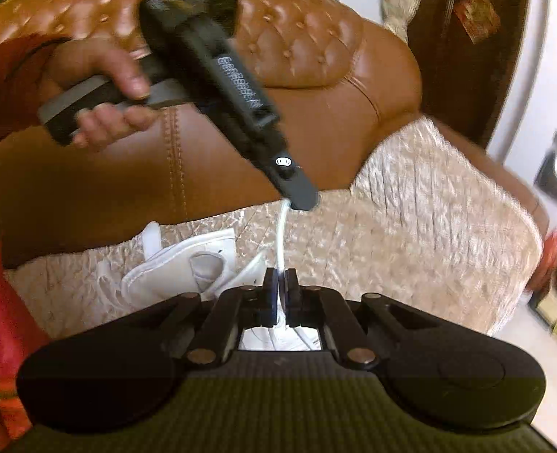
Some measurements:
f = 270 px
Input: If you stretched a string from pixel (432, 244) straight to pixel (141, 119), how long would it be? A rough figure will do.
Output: Approximately 25 inches
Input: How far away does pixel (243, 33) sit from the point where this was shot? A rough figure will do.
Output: Approximately 19 inches
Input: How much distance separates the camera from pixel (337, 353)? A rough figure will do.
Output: Approximately 2 inches
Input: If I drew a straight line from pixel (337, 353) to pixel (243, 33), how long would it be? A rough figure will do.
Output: Approximately 24 inches
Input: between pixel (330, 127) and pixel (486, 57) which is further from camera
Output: Pixel (486, 57)
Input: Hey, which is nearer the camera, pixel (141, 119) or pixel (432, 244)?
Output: Pixel (141, 119)
